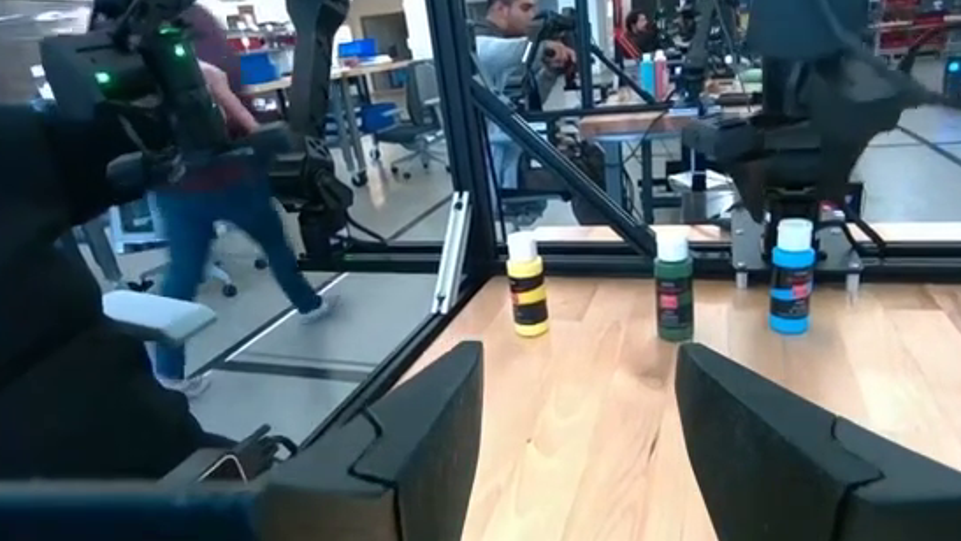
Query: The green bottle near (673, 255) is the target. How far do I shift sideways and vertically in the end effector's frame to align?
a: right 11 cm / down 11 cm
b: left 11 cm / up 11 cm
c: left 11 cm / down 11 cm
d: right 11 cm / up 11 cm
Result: a
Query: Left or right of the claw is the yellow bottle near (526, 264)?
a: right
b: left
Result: b
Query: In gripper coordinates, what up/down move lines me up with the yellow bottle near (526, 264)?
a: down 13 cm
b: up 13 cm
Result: a
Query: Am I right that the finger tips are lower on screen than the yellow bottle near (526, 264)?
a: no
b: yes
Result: b
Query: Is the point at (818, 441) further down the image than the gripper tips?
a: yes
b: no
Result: a
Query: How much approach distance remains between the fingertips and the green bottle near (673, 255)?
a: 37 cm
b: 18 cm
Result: a
